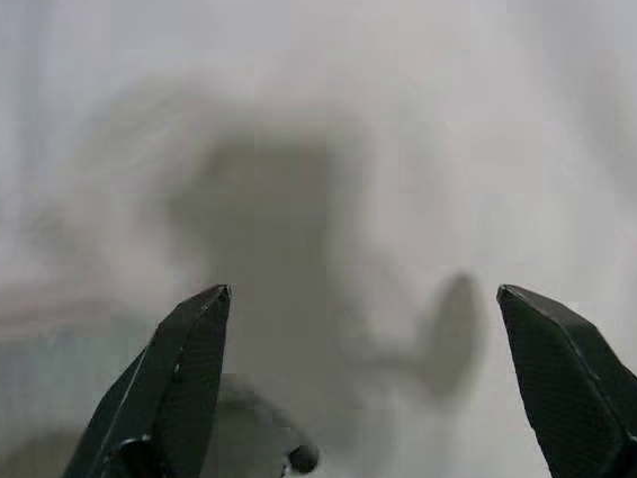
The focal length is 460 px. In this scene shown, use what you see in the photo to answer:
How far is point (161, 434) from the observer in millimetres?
69

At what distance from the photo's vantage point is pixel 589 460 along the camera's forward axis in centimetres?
7.3

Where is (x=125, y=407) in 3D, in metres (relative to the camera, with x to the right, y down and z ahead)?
(-0.030, 0.026, 0.071)

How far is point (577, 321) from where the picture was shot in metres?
0.09

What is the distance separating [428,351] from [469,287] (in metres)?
0.02

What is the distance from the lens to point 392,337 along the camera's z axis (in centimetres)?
14.0

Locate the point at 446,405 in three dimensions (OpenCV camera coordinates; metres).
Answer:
(0.040, 0.052, 0.142)

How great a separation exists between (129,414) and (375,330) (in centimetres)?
8.4

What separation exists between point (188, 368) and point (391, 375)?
7.9 cm

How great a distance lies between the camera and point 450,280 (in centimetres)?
13.5

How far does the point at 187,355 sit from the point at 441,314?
0.08 meters

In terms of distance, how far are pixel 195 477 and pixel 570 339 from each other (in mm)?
72

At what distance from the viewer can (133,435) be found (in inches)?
2.60

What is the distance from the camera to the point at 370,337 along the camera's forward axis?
0.14 metres

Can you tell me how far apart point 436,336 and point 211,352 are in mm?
73

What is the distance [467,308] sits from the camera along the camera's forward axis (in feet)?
0.45

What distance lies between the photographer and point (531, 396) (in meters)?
0.09

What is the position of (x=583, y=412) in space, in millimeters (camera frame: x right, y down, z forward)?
(44, 29, 74)
